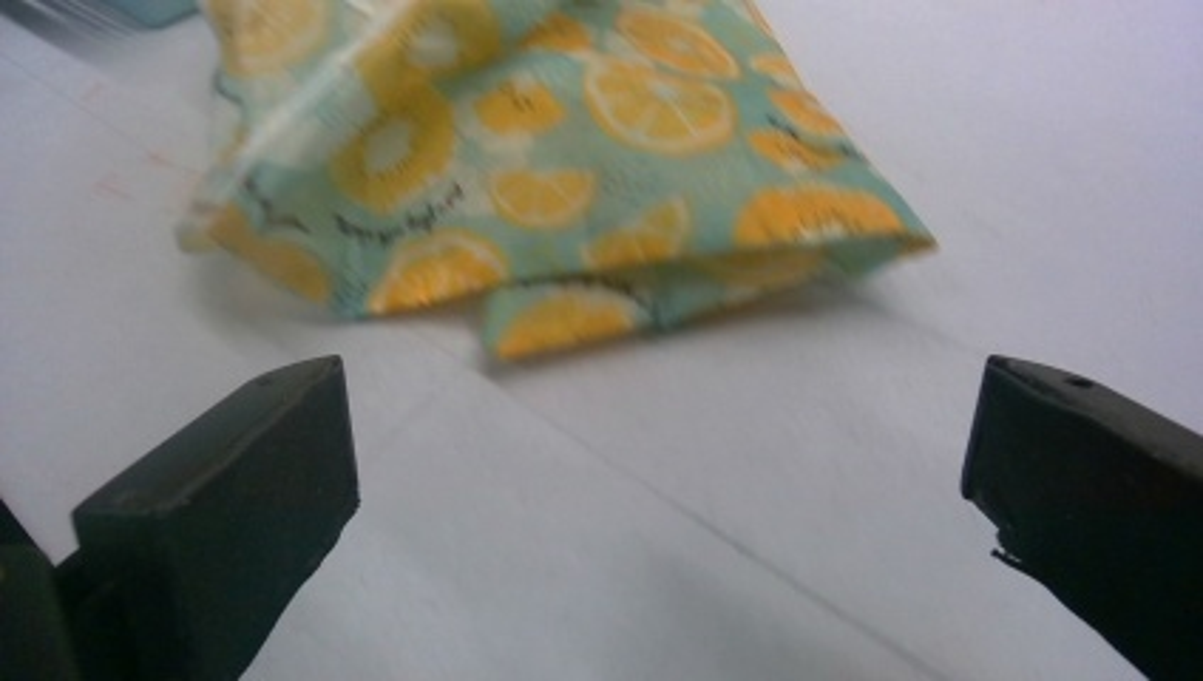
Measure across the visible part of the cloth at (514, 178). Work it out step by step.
Real size ≈ 20.1 cm
Edges: (208, 178), (878, 178)
Size in the image = 878 − 208 = 670 px
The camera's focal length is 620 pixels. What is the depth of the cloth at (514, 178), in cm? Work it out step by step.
Depth = focal length × real size / size in the image = 620 × 20.1 / 670 = 18.6 cm
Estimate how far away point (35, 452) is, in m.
0.179
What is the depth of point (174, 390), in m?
0.189
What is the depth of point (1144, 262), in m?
0.208
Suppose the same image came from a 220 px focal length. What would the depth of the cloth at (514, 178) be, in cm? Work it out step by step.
Depth = focal length × real size / size in the image = 220 × 20.1 / 670 = 6.6 cm
